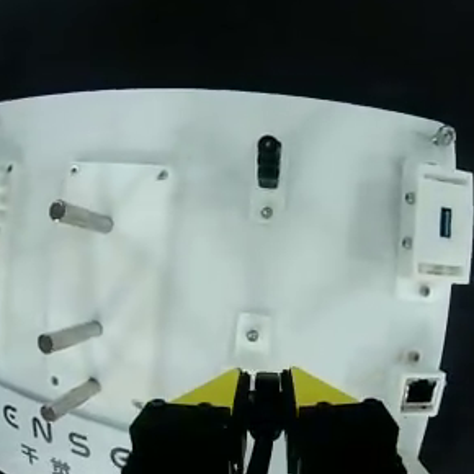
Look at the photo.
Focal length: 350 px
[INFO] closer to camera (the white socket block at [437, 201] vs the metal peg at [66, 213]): The metal peg.
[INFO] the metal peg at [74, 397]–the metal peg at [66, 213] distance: 7.9cm.
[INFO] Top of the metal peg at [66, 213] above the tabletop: 5.1cm.
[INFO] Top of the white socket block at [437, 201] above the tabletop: 2.8cm.
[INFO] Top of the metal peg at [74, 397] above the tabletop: 5.2cm.
